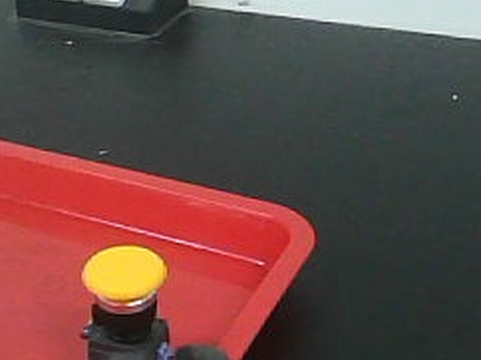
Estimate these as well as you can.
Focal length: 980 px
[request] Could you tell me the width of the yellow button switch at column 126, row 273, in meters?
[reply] Around 0.038 meters.
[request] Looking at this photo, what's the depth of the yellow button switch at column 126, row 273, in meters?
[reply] Around 0.453 meters.
